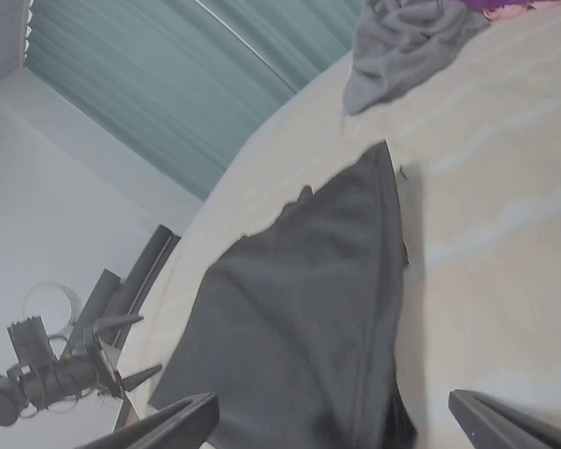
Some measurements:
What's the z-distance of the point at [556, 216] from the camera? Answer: About 7.7 cm.
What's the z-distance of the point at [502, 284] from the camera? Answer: About 8.3 cm.
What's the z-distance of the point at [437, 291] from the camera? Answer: About 10.8 cm.
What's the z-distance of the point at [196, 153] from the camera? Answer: About 232.9 cm.
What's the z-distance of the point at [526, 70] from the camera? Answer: About 14.3 cm.
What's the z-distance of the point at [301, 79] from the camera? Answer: About 157.8 cm.
